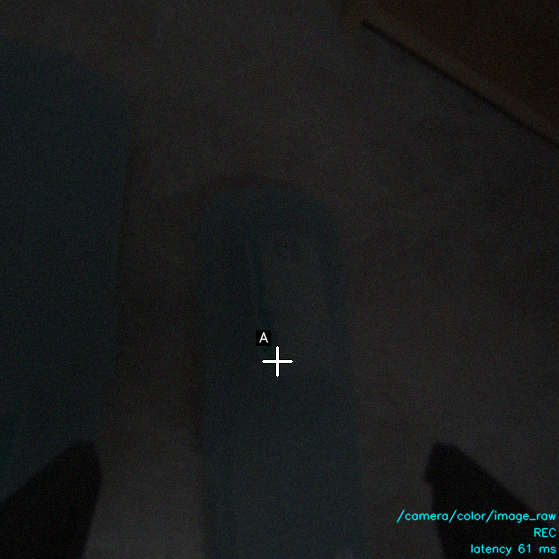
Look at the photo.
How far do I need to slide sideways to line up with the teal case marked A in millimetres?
right: 5 mm
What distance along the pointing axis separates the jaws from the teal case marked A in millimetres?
62 mm
